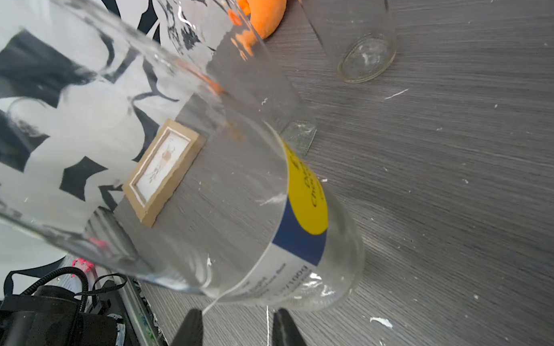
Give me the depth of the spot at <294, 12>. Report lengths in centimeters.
49
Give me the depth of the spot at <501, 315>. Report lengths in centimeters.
20
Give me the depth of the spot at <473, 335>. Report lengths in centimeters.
20
